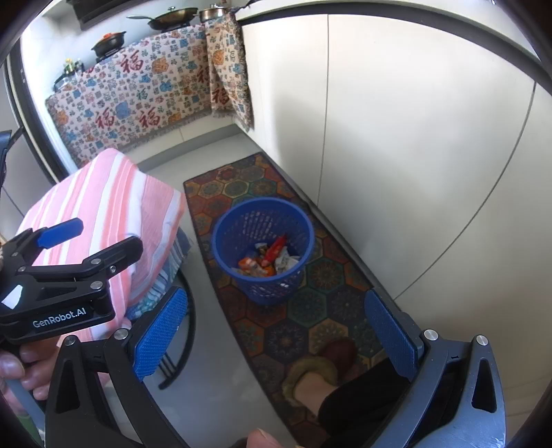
depth from camera for the spot at pixel (x=287, y=300)
62.6 cm
The spot at pixel (x=426, y=321) to the pink striped cloth at (x=107, y=221), how far?
75.3 cm
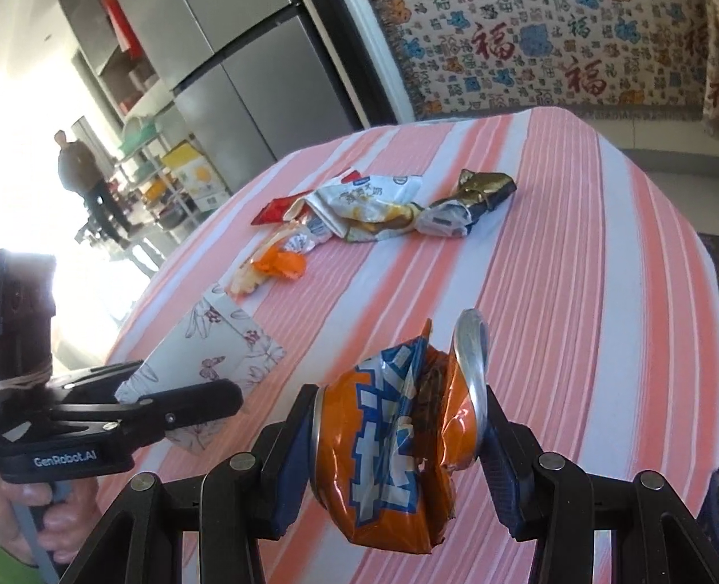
depth from camera for the crushed orange can at (x=391, y=439)
9.4 cm
The crushed orange can at (x=391, y=439) to the spot at pixel (x=395, y=91), how far?
106.0 cm
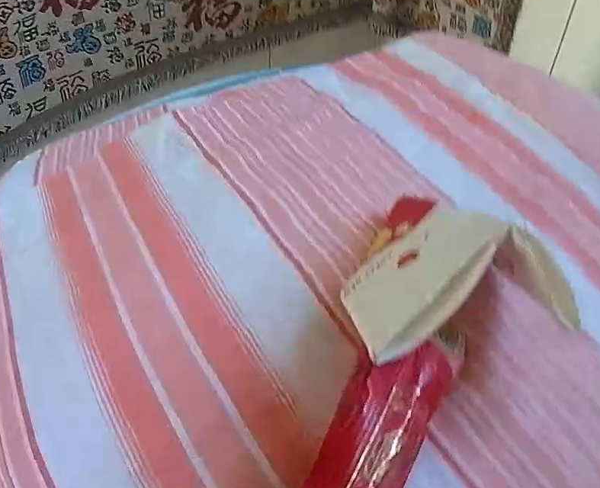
depth from camera for the spot at pixel (x=555, y=202)
22.6 cm
The spot at pixel (x=555, y=202) to the striped tablecloth at (x=67, y=377), how far?
25.0 cm
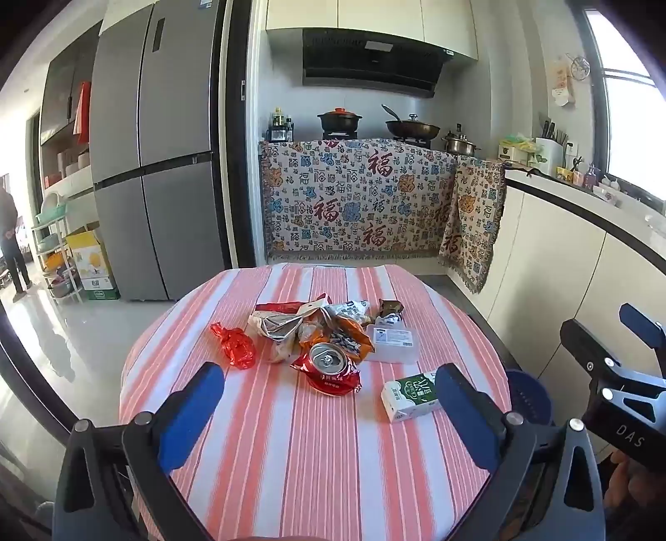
depth from camera for the spot at pixel (x=372, y=155)
104.1 cm
The crushed silver-topped drink can at (x=328, y=360) to the red foil wrapper at (x=333, y=381), how far?
3.1 cm
